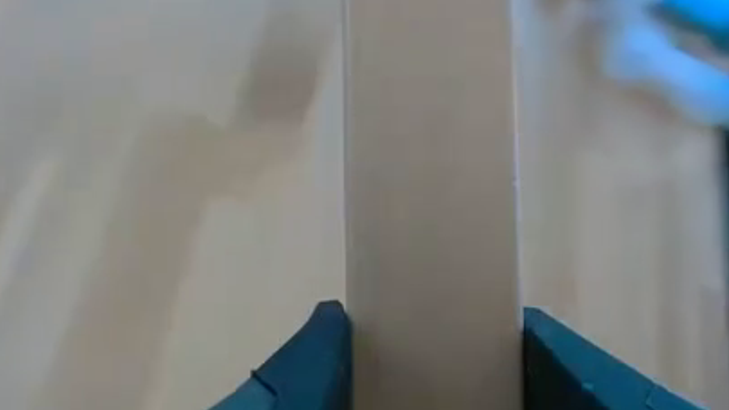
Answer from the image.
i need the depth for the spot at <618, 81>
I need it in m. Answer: Depth: 0.584 meters.
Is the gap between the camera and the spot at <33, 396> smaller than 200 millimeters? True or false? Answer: false
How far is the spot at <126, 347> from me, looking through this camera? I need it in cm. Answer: 31.0 centimeters from the camera.
